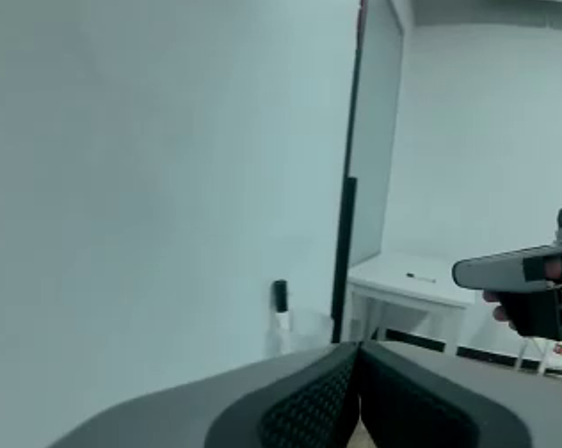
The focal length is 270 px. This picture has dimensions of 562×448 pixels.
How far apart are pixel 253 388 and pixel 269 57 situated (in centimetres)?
30.1

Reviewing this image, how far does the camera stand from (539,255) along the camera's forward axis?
0.446 feet

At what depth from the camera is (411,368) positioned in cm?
7.4

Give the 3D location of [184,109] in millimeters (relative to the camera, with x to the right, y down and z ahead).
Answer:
(-80, -90, 208)

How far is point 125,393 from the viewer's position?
0.623 feet

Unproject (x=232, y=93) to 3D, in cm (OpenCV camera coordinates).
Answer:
(-4.9, -12.1, 24.2)

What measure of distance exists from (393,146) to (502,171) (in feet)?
2.432

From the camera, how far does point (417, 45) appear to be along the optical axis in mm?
1541

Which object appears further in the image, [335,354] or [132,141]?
[132,141]

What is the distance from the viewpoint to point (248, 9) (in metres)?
0.230

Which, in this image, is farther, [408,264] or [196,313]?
[408,264]

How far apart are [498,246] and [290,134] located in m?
1.695

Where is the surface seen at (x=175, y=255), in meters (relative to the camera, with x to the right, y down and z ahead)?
(-0.088, 0.025, 0.224)

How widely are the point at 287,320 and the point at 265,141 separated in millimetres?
224

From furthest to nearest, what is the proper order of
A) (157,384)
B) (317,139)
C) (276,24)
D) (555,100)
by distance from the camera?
(555,100) > (317,139) > (276,24) > (157,384)

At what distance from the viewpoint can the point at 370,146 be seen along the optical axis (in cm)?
128.6

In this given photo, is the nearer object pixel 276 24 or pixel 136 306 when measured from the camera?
pixel 136 306

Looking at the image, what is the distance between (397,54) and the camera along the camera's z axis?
1.428m

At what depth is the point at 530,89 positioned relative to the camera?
3.764 ft

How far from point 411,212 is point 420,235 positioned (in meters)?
0.166

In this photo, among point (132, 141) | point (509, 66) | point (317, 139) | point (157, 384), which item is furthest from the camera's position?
point (509, 66)

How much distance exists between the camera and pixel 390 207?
1671 millimetres

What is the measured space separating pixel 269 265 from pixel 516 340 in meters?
2.031
